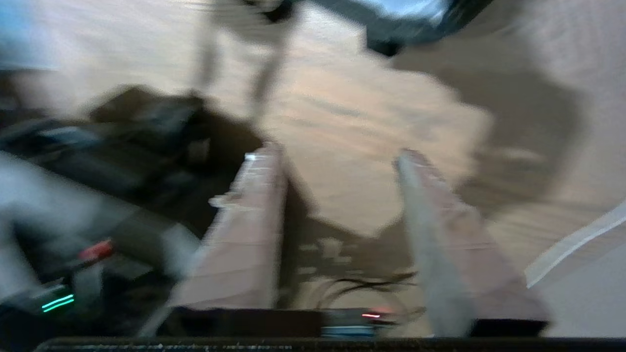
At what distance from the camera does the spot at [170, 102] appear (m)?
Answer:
0.497 meters
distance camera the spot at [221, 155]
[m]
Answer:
0.557 meters
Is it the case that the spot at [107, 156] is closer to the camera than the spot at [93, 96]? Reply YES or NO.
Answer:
YES
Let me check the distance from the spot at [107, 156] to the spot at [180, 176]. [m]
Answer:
0.087 meters
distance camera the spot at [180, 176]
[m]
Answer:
0.416 meters
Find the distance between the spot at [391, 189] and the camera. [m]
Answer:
0.543 meters
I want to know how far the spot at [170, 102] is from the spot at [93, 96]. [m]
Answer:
0.169 meters
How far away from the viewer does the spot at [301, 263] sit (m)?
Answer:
0.718 meters
